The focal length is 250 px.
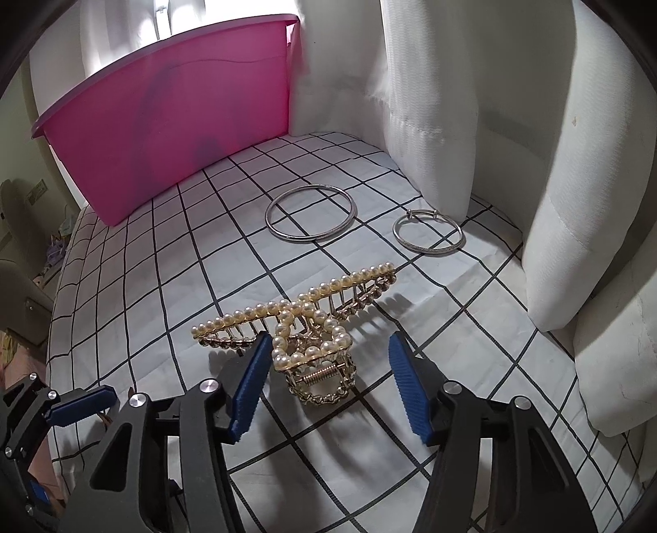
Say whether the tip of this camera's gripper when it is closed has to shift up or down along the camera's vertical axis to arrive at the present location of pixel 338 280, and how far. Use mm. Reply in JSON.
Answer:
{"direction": "up", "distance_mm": 36}

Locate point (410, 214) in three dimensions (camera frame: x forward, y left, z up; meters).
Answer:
(0.184, -0.062, 0.051)

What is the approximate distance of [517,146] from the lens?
143 mm

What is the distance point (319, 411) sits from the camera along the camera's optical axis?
107mm

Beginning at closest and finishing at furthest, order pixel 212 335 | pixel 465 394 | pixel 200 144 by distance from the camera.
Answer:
pixel 465 394 → pixel 212 335 → pixel 200 144

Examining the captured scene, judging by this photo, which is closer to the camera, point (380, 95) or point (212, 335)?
point (212, 335)

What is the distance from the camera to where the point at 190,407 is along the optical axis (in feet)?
0.205

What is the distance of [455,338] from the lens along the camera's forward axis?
12.3cm

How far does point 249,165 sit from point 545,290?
303 mm

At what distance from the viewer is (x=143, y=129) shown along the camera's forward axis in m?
0.182

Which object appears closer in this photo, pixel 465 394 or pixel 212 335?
pixel 465 394

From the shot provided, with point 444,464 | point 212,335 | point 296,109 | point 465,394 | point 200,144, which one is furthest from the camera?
point 296,109

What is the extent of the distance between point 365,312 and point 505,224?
15.4 centimetres

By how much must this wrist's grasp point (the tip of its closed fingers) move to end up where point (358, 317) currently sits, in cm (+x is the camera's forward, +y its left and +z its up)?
(0.7, -1.4, 1.6)

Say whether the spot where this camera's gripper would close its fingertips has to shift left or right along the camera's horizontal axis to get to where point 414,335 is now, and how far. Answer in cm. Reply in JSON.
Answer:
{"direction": "right", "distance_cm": 4.4}

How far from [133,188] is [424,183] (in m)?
0.314

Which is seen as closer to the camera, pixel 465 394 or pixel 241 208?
pixel 465 394

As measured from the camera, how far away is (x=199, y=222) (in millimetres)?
205

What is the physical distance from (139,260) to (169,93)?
0.601 feet

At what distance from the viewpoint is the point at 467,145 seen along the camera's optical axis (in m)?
0.133

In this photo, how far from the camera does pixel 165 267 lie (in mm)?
173

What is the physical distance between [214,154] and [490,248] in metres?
0.321

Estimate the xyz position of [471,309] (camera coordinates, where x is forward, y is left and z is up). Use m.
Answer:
(0.132, -0.084, -0.017)

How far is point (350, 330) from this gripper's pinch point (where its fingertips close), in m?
0.014

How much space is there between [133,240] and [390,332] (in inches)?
10.08

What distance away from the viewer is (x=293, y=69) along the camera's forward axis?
23.6cm

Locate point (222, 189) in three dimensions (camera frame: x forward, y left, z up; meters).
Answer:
(0.236, 0.113, 0.095)
